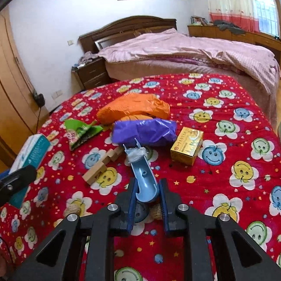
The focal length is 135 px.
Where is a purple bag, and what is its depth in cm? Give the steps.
Pixel: (144, 131)
Endpoints: (111, 133), (176, 131)
Span in pixels = √((176 - 111)² + (133 - 131)²) = 65 px
Physical span ≈ 7.7 cm
Distance = focal length × physical span / span in pixels = 135 × 7.7 / 65 = 16.0 cm
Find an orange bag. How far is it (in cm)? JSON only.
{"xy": [132, 107], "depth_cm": 19.6}
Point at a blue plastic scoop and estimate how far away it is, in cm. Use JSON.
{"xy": [142, 172], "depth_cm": 13.0}
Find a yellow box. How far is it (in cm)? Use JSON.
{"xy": [187, 145], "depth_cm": 14.2}
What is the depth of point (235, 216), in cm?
9.5
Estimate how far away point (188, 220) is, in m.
0.066
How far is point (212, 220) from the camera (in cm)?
6.8
